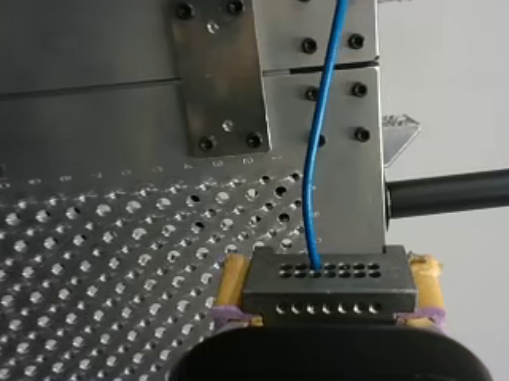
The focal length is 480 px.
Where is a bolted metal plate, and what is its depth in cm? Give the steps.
Position in the image: (217, 78)
Endpoints: (180, 81), (262, 70)
Apparent span = sqrt((262 - 180)**2 + (81 - 70)**2) = 83 px
Real span ~ 5.2 cm
Depth = focal length * real span / apparent span = 480 * 5.2 / 83 = 30.1 cm
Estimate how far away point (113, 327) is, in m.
0.355
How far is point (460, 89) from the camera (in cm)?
54.9
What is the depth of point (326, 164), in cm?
32.8
